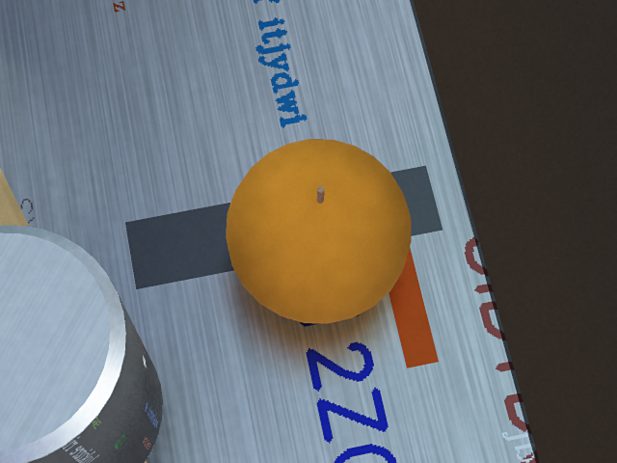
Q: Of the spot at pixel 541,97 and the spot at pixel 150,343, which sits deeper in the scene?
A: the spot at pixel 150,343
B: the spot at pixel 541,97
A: B
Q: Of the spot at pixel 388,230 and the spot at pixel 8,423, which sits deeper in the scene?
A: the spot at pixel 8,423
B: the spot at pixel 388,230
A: B
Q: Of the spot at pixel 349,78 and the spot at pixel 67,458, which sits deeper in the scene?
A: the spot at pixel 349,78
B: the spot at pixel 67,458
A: A
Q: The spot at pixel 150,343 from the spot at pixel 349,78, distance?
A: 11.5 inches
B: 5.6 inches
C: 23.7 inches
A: B
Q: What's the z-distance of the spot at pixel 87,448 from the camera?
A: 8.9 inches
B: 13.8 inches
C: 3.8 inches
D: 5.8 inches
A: B
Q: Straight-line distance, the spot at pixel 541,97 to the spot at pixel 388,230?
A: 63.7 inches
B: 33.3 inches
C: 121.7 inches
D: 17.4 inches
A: D
